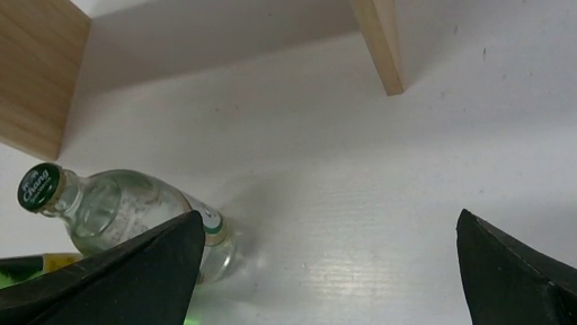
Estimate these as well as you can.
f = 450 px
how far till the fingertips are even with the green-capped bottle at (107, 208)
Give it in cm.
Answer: 6.6 centimeters
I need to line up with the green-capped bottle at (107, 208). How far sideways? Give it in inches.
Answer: 5.3 inches to the left
